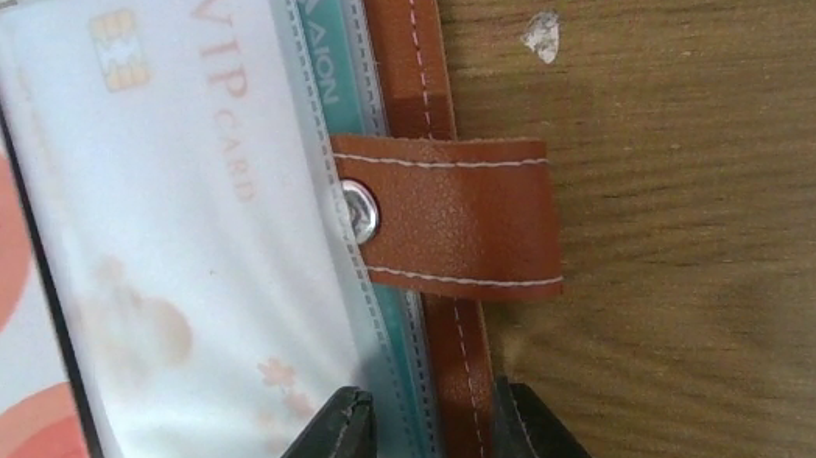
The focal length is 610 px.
If I put my fingers on the right side of the pale VIP card near (x=196, y=223), from the camera's view, are they between the pale VIP card near (x=196, y=223) and the teal card near (x=321, y=52)?
yes
To push the pale VIP card near (x=196, y=223) toward the teal card near (x=321, y=52), should I put my hand on the left or right side of the pale VIP card near (x=196, y=223), as seen from the camera?
left
Suppose the image is rotated 180 degrees. Which of the pale VIP card near (x=196, y=223) or the teal card near (x=321, y=52) would end up nearer the top edge?
the pale VIP card
